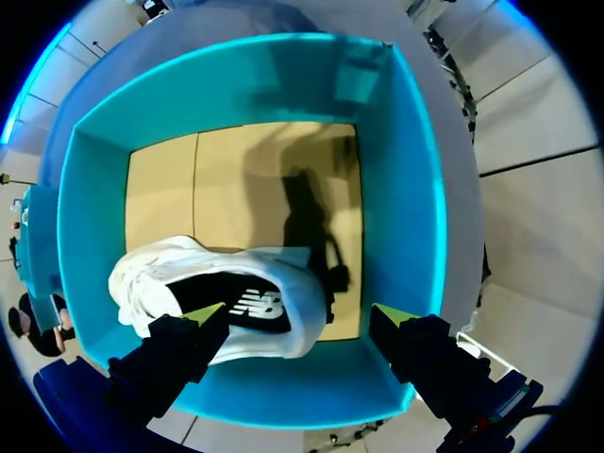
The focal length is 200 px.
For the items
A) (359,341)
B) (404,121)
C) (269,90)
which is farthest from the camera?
(359,341)

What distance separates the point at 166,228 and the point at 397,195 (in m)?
0.276

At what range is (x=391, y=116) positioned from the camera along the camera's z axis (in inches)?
5.21

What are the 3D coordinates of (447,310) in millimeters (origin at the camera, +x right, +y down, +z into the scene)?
(236, 126, 236)

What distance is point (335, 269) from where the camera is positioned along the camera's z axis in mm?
231

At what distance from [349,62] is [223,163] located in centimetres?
18.7

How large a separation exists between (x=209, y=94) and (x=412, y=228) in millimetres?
226

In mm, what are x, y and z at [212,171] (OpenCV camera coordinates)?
(-112, -77, 231)

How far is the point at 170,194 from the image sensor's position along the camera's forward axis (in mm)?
230

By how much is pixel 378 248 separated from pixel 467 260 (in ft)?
0.664

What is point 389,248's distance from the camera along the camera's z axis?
16.1 cm

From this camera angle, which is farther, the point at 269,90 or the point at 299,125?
the point at 299,125

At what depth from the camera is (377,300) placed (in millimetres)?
184

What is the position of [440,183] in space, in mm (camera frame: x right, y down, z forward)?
(82, -28, 94)

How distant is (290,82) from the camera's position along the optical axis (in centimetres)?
15.4

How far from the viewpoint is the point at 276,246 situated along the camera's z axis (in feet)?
0.753

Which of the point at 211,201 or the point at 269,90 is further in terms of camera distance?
the point at 211,201

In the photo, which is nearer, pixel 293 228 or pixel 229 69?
pixel 229 69

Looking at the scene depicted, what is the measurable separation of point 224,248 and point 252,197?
2.79 inches

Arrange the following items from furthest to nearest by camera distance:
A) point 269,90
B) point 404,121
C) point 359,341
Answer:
point 359,341
point 269,90
point 404,121

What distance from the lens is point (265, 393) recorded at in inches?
5.45

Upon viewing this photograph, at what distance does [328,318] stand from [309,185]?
163 mm

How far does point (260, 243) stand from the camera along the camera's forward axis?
23.1 centimetres
